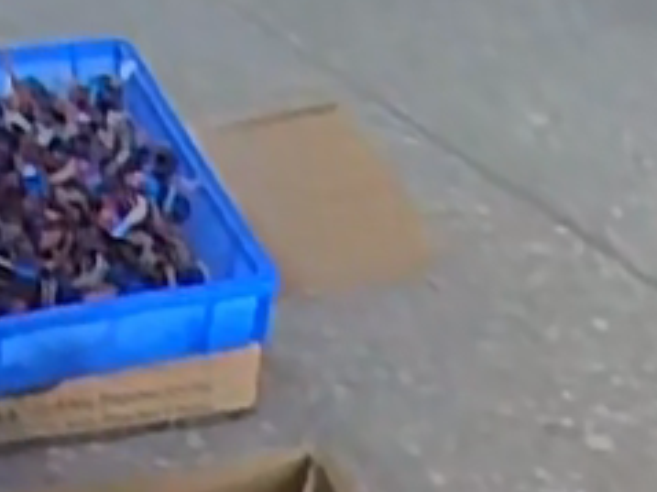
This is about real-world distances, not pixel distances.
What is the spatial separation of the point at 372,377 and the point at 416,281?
0.129 m

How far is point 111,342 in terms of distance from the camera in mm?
1224

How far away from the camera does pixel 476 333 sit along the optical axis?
5.067 feet

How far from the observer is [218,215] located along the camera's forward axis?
132.8 centimetres

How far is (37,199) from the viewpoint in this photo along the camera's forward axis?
1.327 m

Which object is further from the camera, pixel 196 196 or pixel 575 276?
pixel 575 276

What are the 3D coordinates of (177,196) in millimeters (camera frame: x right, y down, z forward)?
(-129, -43, 1360)

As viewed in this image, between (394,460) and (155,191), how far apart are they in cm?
31.5

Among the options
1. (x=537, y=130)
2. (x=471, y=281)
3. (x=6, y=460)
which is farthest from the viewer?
(x=537, y=130)

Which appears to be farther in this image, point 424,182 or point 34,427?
point 424,182

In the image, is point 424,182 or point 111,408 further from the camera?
point 424,182

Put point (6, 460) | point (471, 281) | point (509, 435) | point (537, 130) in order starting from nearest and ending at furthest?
point (6, 460), point (509, 435), point (471, 281), point (537, 130)

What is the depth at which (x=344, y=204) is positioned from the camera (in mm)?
1566

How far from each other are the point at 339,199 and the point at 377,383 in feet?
0.635

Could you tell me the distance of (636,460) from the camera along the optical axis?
56.49 inches

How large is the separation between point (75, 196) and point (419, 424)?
0.374 metres

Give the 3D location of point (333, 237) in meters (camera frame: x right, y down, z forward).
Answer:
(0.005, -0.008, 1.555)

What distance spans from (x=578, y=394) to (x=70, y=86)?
1.815 feet

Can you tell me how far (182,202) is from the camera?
1355 millimetres

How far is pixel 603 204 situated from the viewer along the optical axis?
1696mm

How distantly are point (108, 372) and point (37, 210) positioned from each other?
155 mm

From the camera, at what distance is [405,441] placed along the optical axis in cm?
142.9

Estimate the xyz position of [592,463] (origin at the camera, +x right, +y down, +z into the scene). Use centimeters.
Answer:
(23.2, 19.2, 142.3)
